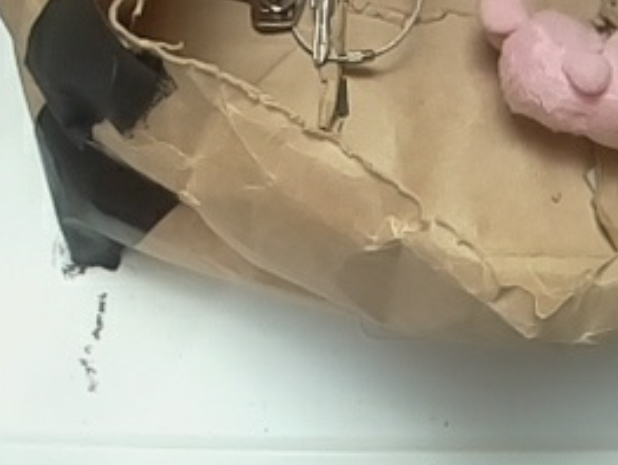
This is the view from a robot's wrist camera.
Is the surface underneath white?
Yes, it's white.
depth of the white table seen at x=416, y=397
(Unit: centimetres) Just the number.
27.3
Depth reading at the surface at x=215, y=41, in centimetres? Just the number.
29.9
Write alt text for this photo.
A crumpled brown container with black patches sits on a white surface, holding a pink fuzzy object and some metal items.
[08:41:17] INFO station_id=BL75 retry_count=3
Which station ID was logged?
The logged station ID is BL75.
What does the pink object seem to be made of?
Soft, fuzzy plush fabric
